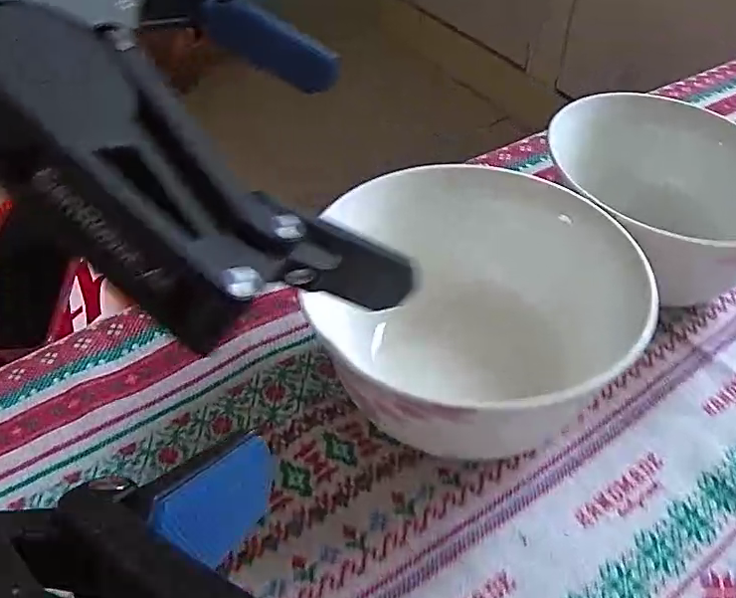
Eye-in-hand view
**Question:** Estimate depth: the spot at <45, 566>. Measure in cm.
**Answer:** 8.8cm or so.

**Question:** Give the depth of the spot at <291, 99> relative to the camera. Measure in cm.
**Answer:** Approximately 142.3cm.

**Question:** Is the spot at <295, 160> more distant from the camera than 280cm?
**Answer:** No

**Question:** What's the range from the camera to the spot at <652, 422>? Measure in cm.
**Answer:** Somewhere near 24.4cm.

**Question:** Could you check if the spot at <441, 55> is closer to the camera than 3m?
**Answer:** Yes

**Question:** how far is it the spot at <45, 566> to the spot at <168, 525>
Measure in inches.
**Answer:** Estimated: 0.9in.

